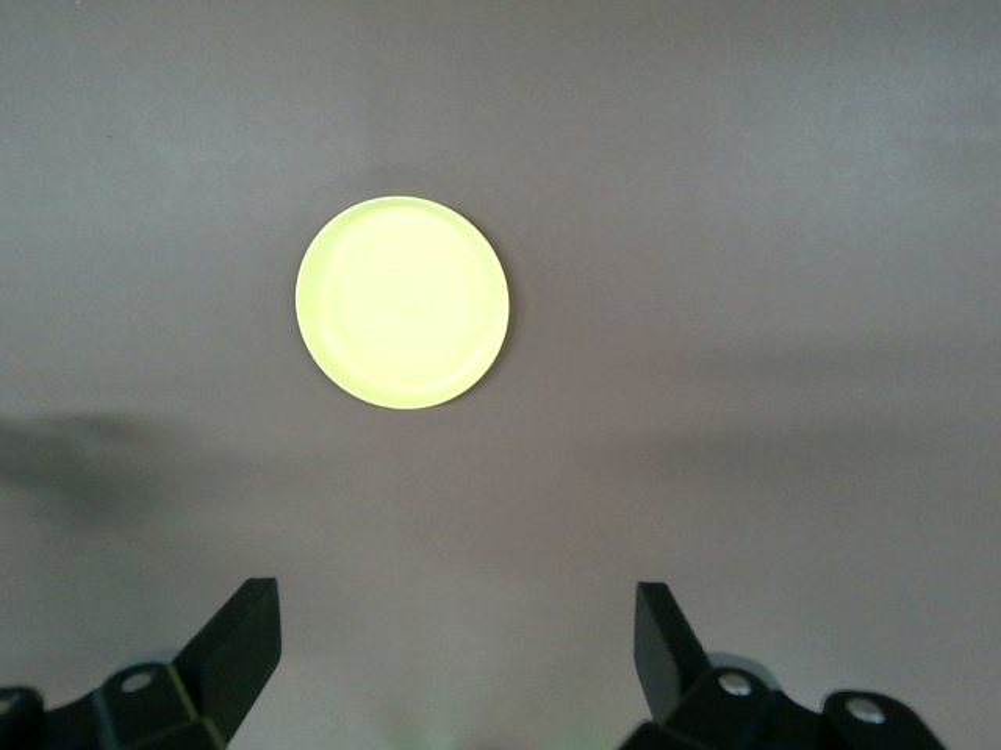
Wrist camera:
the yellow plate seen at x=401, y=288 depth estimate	21 in
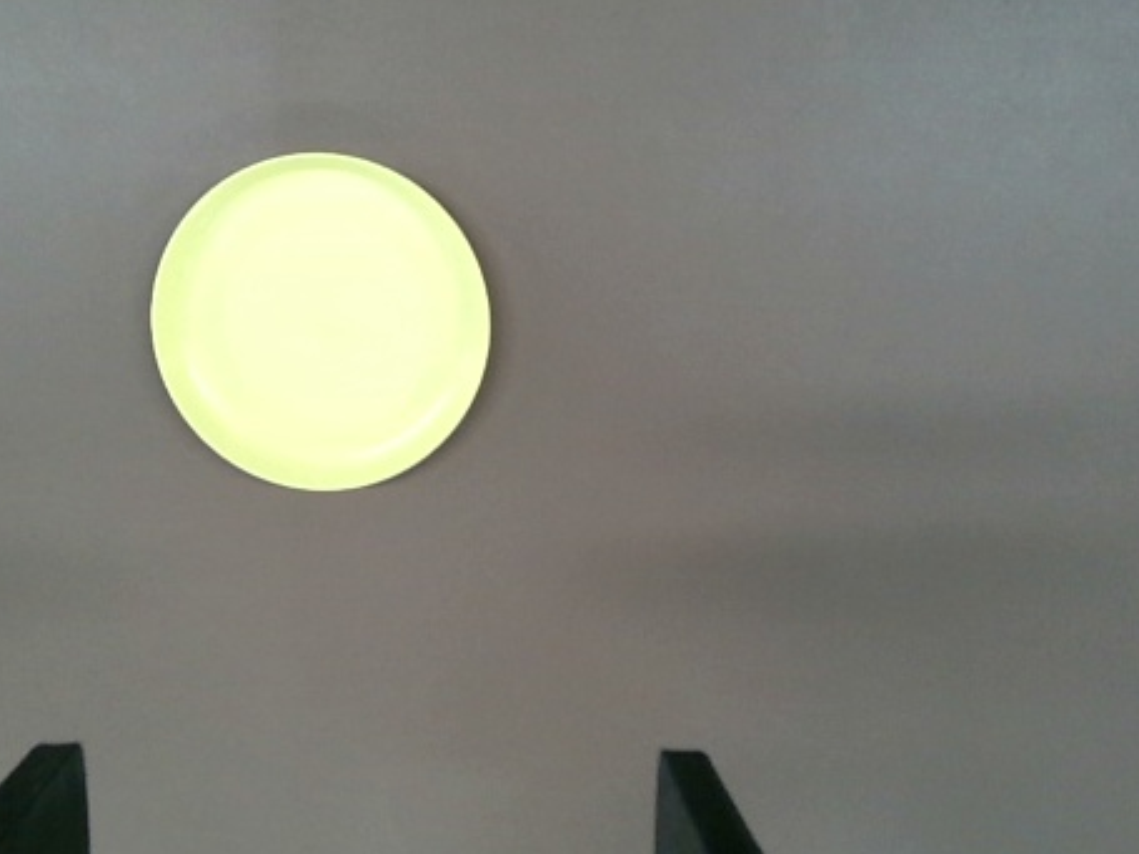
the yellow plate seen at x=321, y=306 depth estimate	21 in
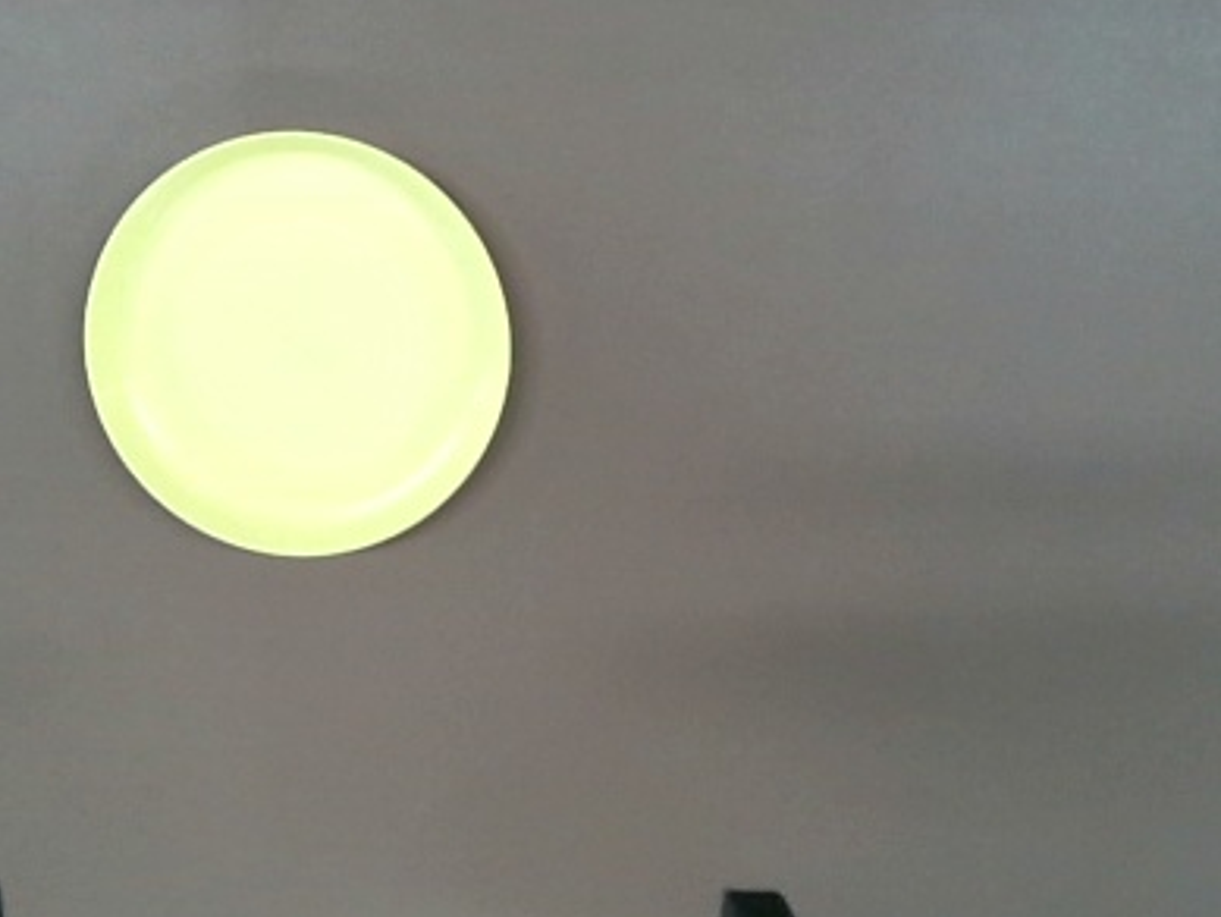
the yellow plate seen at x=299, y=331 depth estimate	21 in
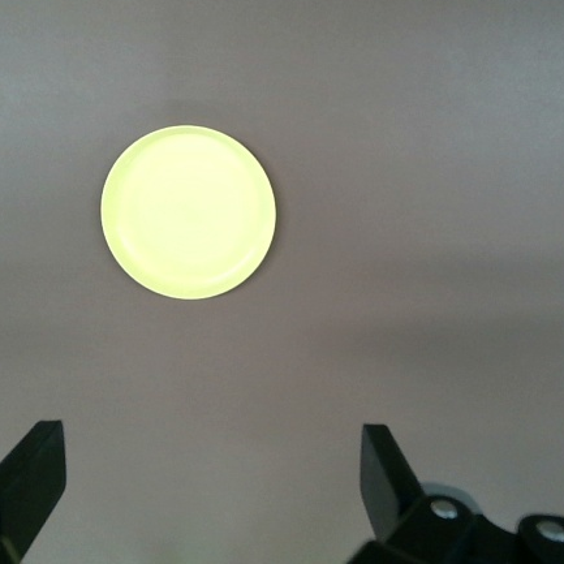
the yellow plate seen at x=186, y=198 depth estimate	21 in
